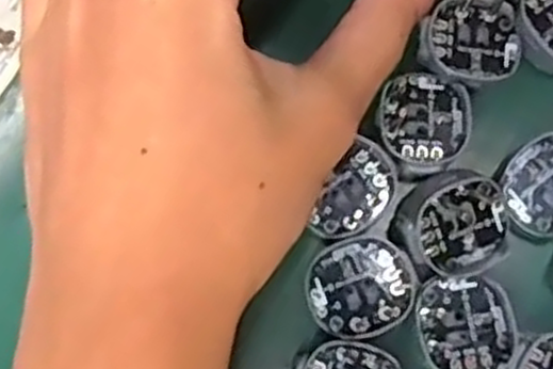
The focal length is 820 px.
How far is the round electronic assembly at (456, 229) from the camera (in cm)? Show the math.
Edge pixels: (391, 223), (508, 223)
True size: about 3.0 cm
Size in pixels = 508 - 391 = 117 px
Distance from the camera = focal length * true size / size in pixels = 820 * 3.0 / 117 = 21.0 cm
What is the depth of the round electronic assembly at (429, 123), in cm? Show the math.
Edge pixels: (422, 71), (422, 175)
True size: about 2.9 cm
Size in pixels = 175 - 71 = 104 px
Distance from the camera = focal length * true size / size in pixels = 820 * 2.9 / 104 = 22.9 cm
